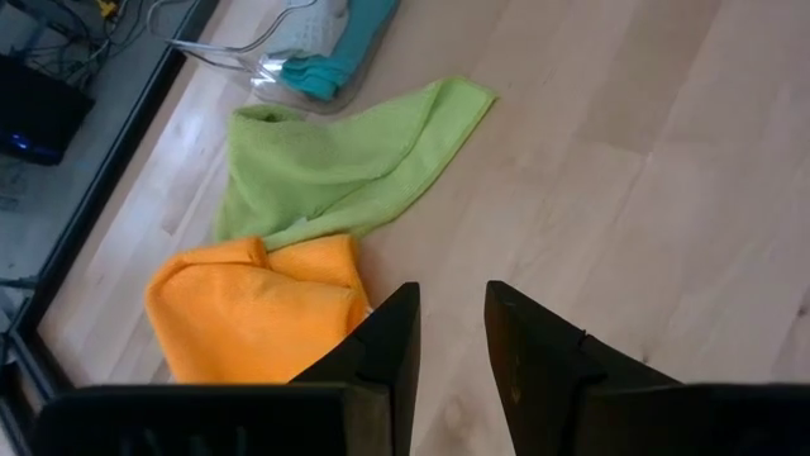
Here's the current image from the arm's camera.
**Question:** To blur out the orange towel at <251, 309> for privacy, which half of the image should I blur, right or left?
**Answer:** left

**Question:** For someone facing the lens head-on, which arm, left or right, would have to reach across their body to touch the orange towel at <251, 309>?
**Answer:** left

